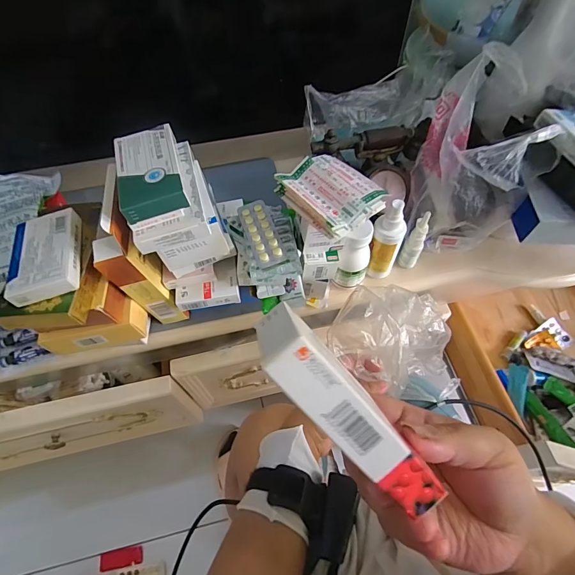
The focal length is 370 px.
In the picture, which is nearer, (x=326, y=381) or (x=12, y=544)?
(x=326, y=381)

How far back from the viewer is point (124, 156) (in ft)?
1.18

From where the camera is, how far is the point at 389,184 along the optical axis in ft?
1.59

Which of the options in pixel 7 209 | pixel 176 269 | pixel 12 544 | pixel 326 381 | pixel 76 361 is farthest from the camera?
pixel 12 544

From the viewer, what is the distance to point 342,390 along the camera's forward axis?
15.0 cm

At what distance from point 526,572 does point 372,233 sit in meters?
0.33

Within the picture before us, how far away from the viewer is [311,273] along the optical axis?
44.9 centimetres

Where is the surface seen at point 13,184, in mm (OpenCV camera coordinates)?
(-407, -152, 543)

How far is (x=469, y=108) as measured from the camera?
0.42 m

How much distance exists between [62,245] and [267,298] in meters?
0.22

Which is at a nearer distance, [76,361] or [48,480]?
[76,361]

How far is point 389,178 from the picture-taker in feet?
1.58

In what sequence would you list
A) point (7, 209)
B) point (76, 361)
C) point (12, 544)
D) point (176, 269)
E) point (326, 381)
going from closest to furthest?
1. point (326, 381)
2. point (176, 269)
3. point (76, 361)
4. point (7, 209)
5. point (12, 544)

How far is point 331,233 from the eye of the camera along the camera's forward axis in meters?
0.34

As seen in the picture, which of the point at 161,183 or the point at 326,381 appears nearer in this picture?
the point at 326,381

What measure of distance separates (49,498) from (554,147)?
1212 millimetres

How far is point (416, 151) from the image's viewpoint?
477 millimetres

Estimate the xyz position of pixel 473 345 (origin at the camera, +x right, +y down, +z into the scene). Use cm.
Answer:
(30.4, 9.5, 59.9)

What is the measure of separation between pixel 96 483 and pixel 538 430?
1.00m

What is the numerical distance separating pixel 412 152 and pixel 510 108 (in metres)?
0.14

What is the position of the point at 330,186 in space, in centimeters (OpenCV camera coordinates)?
(4.3, -10.0, 36.3)

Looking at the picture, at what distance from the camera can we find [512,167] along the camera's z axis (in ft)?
1.32

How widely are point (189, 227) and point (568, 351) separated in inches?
27.95
